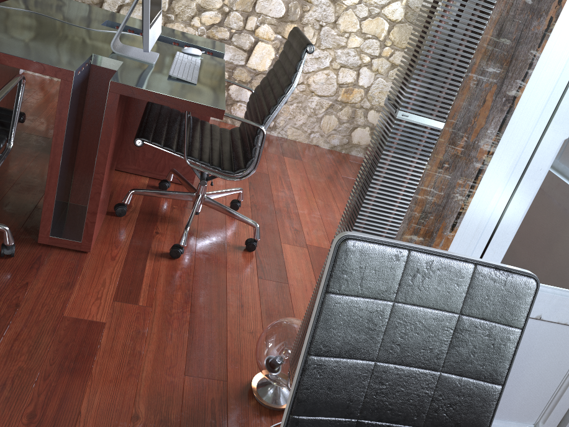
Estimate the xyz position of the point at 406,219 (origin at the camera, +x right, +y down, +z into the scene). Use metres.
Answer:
(0.30, 0.01, 1.33)

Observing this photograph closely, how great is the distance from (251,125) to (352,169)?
184 cm

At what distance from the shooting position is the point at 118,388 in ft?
5.65

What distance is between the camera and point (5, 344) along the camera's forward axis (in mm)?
1747

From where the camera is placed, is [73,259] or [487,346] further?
[73,259]

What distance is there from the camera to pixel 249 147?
2.44 metres

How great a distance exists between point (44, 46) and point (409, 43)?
1494 mm

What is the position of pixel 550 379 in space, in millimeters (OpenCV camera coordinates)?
(804, 501, 1677)

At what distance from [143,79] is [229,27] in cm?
202

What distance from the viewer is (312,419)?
3.47 feet

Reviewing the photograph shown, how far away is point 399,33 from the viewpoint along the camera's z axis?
4048 millimetres

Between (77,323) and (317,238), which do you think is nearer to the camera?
(77,323)

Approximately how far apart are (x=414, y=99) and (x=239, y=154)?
1379 millimetres

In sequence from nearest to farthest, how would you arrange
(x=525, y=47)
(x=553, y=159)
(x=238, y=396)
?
(x=525, y=47)
(x=553, y=159)
(x=238, y=396)

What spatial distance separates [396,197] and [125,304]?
1.21 metres

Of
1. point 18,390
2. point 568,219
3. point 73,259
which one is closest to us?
point 568,219

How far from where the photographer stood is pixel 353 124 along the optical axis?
4.35 meters

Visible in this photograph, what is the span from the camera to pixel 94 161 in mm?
2401

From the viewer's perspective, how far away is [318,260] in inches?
110

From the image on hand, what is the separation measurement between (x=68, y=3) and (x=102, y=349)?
1.96 meters

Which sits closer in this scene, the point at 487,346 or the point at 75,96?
the point at 487,346

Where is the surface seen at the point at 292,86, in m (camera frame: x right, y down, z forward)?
(0.03, -0.52, 2.24)

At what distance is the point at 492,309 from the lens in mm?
1068
